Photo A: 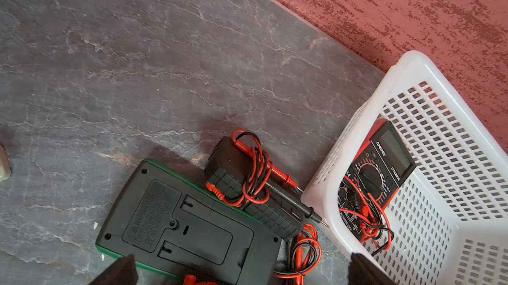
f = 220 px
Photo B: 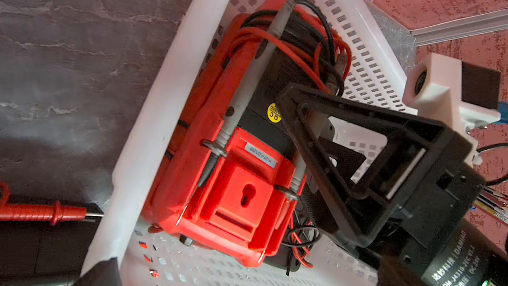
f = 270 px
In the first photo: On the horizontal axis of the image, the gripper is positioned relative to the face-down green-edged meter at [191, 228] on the right.
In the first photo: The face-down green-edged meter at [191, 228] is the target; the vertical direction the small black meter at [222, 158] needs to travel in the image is down.
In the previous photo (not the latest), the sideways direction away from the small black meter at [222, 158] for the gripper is right.
